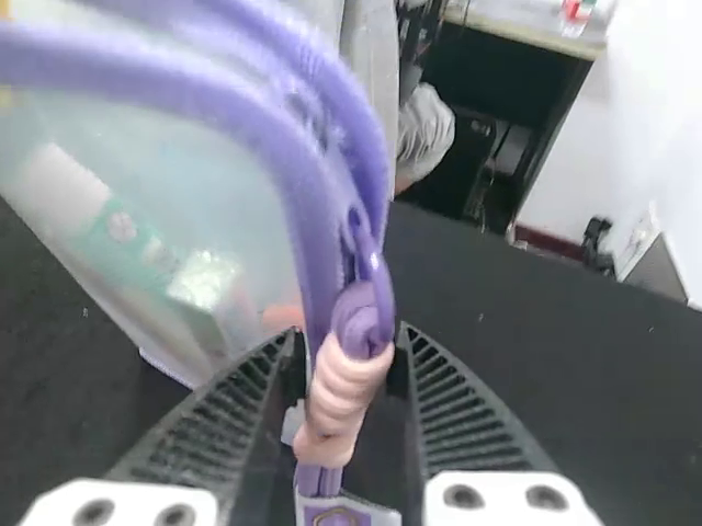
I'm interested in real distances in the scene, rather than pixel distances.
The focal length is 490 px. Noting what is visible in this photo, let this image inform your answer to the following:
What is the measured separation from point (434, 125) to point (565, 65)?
2.011 ft

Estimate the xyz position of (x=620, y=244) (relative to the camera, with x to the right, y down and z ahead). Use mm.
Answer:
(791, -56, 1501)

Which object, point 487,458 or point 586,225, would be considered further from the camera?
point 586,225

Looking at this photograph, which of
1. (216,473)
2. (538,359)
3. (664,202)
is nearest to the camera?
(216,473)

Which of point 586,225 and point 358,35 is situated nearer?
point 358,35

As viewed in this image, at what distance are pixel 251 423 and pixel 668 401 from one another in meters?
0.30

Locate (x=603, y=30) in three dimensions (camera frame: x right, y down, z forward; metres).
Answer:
(0.713, -0.679, 1.442)

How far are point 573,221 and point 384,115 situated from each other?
1.29 meters

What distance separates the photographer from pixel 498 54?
5.105ft

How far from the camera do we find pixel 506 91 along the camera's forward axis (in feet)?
5.32

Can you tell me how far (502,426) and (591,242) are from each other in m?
1.77

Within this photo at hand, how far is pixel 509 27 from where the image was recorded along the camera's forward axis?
4.718 feet

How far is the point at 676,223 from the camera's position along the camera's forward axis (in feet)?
3.91

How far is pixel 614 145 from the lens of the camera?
1.53 metres

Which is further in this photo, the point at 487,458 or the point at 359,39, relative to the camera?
the point at 359,39

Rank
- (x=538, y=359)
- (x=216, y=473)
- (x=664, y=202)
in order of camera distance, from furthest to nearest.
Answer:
(x=664, y=202) → (x=538, y=359) → (x=216, y=473)

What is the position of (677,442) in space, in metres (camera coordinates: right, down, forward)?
(0.180, 0.101, 0.280)

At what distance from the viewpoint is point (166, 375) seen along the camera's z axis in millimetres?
246

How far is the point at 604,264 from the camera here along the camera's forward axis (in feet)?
5.11

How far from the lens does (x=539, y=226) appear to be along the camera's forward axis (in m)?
1.82

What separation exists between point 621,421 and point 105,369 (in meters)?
0.28

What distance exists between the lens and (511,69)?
1.57 meters

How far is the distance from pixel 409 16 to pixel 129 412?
103.4 centimetres
